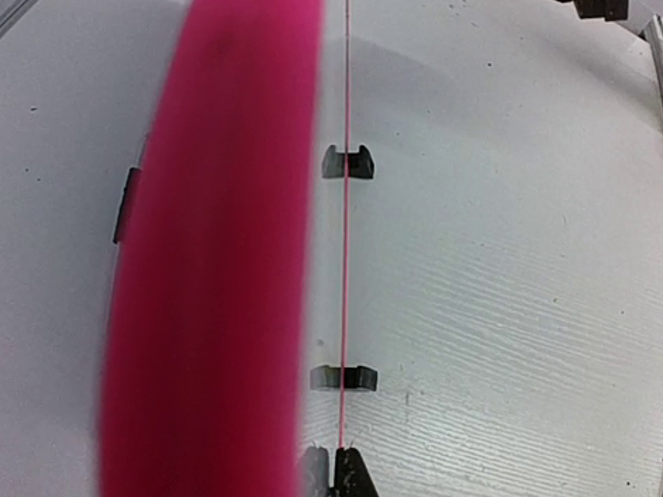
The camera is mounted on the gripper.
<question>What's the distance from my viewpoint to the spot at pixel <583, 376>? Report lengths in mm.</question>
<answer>327 mm, roughly.</answer>
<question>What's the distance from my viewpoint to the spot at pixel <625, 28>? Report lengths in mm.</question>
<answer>554 mm, roughly.</answer>
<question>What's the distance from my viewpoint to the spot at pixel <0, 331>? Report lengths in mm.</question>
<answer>268 mm, roughly.</answer>
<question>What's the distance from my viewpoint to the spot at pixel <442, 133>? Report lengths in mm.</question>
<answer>392 mm, roughly.</answer>
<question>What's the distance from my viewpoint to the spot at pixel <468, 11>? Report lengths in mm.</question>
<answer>471 mm, roughly.</answer>
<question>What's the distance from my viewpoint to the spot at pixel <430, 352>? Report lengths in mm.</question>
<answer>316 mm, roughly.</answer>
